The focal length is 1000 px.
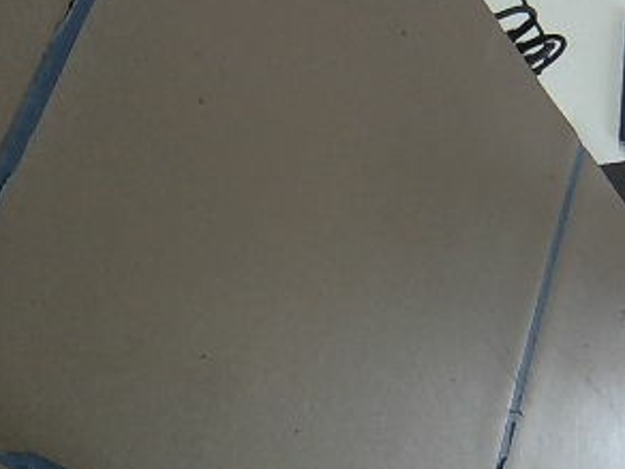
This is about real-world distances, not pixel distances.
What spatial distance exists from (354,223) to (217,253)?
4.15 inches

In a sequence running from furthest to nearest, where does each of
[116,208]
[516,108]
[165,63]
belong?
[516,108], [165,63], [116,208]

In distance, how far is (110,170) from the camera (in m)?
0.423

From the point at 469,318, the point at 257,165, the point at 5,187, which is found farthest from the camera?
the point at 469,318

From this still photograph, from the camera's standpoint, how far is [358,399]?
21.12 inches

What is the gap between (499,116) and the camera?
0.675 meters

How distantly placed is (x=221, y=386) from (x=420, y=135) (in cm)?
21.9

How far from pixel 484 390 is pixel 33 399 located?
33.7cm

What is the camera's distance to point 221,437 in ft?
1.497

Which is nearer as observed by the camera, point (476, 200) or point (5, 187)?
point (5, 187)

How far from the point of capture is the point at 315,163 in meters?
0.527

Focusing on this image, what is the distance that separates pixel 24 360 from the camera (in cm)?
38.1

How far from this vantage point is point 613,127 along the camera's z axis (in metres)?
1.038

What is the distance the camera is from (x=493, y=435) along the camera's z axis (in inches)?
25.13

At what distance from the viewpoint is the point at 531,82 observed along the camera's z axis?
0.712m

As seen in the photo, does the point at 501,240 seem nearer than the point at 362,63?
No

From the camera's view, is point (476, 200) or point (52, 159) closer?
point (52, 159)

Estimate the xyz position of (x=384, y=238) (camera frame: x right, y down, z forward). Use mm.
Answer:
(40, 3, 567)

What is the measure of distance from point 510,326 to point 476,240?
0.068m

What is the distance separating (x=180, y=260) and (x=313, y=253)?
93 mm

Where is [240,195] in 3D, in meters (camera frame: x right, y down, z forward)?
(-0.035, -0.018, 0.481)

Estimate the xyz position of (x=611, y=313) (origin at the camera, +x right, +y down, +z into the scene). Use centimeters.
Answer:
(23.2, 6.2, 78.3)

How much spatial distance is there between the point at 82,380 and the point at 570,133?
469 mm
